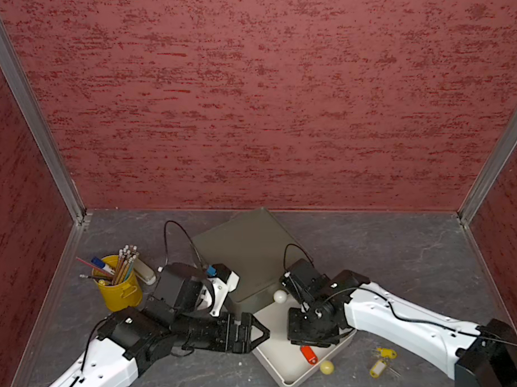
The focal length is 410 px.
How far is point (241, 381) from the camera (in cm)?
90.4
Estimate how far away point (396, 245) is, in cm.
116.4
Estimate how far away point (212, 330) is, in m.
0.656
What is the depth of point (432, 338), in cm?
51.2
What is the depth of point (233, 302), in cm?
78.0
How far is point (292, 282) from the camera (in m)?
0.718
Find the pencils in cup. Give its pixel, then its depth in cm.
(116, 275), 93.7 cm
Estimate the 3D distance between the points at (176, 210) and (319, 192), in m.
0.444
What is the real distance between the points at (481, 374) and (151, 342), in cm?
39.7
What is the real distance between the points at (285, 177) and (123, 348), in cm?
78.3
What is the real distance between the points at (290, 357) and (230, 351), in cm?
25.2
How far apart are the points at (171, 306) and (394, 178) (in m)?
0.847
